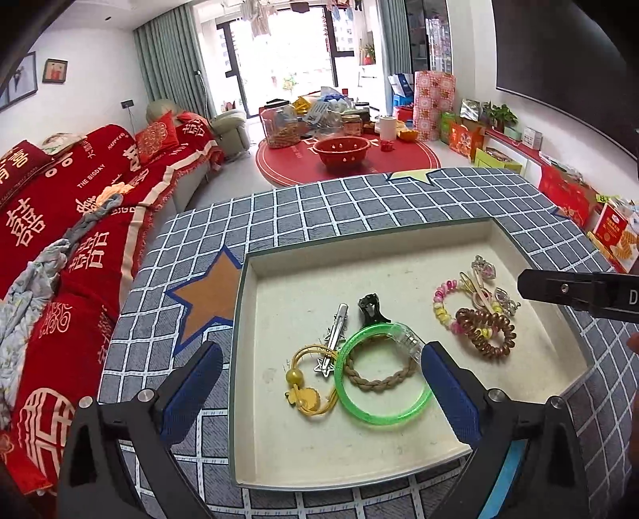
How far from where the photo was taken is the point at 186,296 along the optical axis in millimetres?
262

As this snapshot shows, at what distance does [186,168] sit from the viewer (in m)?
1.33

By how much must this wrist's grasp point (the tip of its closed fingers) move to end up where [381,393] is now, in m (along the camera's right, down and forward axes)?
(0.044, 0.054, 0.033)

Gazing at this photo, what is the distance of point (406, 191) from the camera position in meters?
0.36

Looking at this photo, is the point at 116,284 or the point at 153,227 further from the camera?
the point at 153,227

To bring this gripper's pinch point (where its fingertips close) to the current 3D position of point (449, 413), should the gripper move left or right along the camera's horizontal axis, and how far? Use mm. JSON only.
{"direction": "right", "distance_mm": 49}

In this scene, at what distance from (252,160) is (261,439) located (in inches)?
95.69

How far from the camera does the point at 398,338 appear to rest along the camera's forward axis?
172 millimetres

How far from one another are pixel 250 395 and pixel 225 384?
0.100 ft

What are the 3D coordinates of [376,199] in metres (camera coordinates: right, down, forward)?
(0.081, -0.109, 0.349)

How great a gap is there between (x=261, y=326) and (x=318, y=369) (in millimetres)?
71

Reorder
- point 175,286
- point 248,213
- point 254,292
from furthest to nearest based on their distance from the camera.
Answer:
point 248,213 > point 175,286 > point 254,292

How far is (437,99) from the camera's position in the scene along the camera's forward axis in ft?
5.89

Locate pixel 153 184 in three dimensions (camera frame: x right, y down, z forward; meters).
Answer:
(-0.890, -0.469, 1.019)

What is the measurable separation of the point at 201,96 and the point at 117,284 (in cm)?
282.0

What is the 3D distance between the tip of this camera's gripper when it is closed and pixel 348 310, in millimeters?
92

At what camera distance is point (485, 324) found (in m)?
0.17

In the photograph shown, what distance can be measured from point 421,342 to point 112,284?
3.047ft

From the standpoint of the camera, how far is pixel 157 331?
0.23m

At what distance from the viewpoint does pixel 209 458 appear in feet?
0.45

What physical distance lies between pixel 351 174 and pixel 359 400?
2.166 feet

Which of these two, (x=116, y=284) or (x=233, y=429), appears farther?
(x=116, y=284)

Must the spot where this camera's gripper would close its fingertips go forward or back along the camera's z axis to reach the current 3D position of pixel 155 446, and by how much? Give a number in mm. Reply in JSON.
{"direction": "back", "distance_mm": 89}

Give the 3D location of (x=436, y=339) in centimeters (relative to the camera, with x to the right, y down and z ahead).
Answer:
(9.6, 5.5, 18.6)

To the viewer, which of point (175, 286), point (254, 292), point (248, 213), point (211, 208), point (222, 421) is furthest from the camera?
point (211, 208)

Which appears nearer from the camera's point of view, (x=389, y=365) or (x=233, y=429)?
(x=233, y=429)

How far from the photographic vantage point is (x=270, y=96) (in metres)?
3.50
